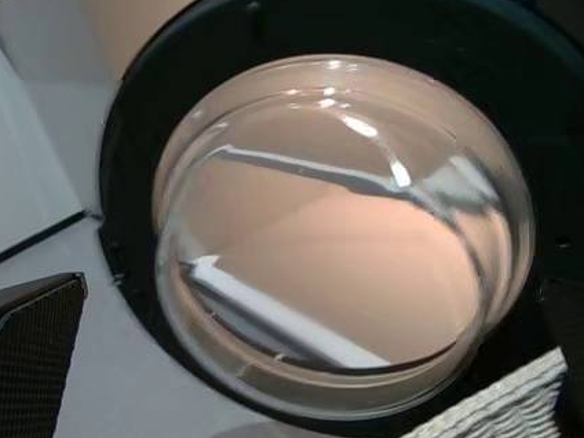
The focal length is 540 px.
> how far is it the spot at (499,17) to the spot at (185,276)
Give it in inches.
approx. 10.5 in
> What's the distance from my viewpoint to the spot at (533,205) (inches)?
approx. 15.1 in
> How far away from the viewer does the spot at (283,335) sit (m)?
approx. 0.402 m
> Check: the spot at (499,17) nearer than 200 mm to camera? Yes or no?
no
